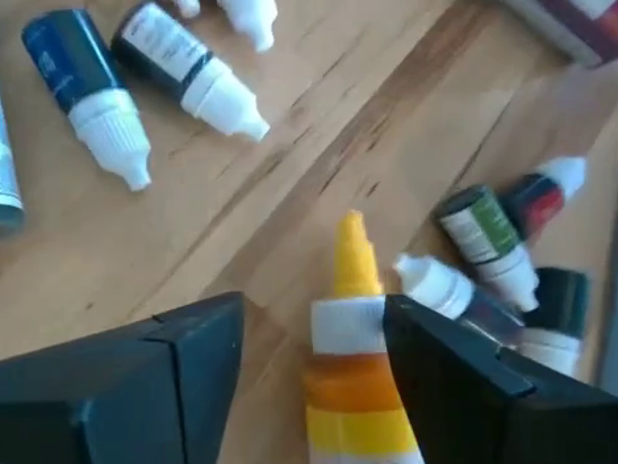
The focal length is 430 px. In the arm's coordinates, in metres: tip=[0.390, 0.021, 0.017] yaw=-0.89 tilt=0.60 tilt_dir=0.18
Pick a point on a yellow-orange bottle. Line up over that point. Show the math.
Yellow-orange bottle: at (354, 345)
Spot straight below the gripper: (286, 307)
Error right in the image ≈ 0.011 m
Error up in the image ≈ -0.009 m
Image right, in the arm's axes = (cos(yaw), sin(yaw)) = (cos(-0.89), sin(-0.89)) = (0.629, -0.777)
Image up, in the arm's axes = (-sin(yaw), cos(yaw)) = (0.777, 0.629)
Move = error right × image right + error up × image up = 0.011 × (0.629, -0.777) + (-0.009) × (0.777, 0.629) = (0.000, -0.014) m
Goal = tip + move = (0.390, 0.021) + (0.000, -0.014) = (0.390, 0.007) m
Distance to move = √(0.000² + (-0.014)²) = 0.014 m
Lined up before moving (within 0.02 m)? 0.014 < 0.02, so yes
